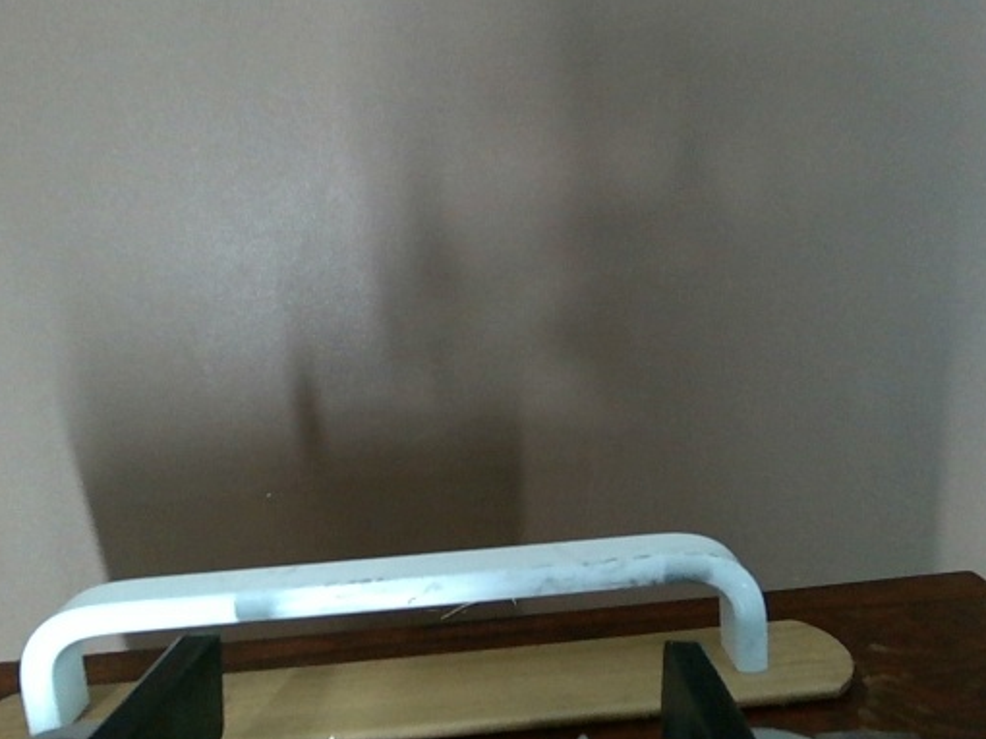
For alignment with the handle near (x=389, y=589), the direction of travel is left.
